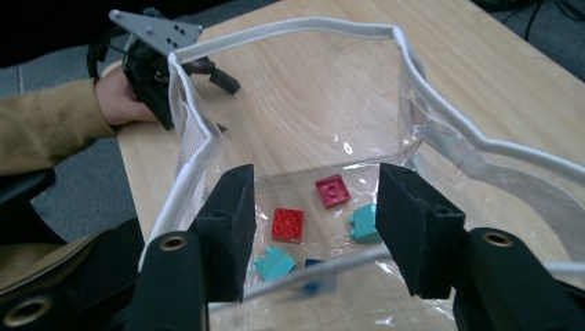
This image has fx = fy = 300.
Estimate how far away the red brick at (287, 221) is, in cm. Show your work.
Physical size ≈ 3.5 cm
Edge pixels: (287, 208), (287, 242)
Apparent size = 242 − 208 = 34 px
Depth = focal length × physical size / apparent size = 300 × 3.5 / 34 = 30.9 cm
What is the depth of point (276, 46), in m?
0.475
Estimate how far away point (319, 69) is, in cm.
44.6
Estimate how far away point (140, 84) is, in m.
0.333
